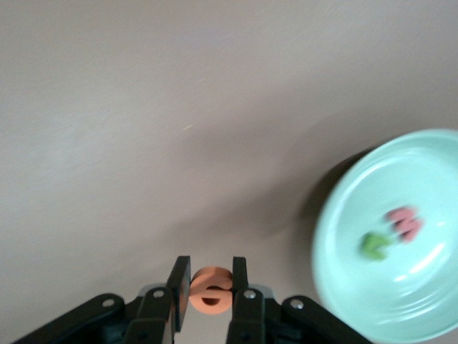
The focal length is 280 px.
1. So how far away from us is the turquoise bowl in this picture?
27.5 cm
